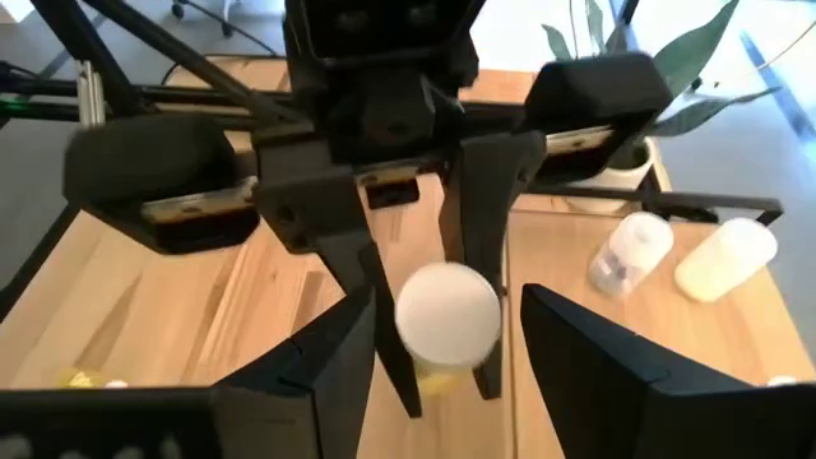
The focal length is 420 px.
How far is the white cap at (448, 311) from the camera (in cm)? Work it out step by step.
True size ≈ 2.6 cm
Endpoints: (448, 263), (448, 369)
Apparent size = 369 - 263 = 106 px
Depth = focal length × true size / apparent size = 420 × 2.6 / 106 = 10.3 cm
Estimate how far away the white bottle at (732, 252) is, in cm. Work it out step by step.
True size ≈ 6.5 cm
Endpoints: (685, 292), (764, 227)
Apparent size = √((764 - 685)² + (292 - 227)²) = 102 px
Depth = focal length × true size / apparent size = 420 × 6.5 / 102 = 26.8 cm
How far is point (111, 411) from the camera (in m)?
0.035
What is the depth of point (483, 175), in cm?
14.3
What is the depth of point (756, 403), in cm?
4.2
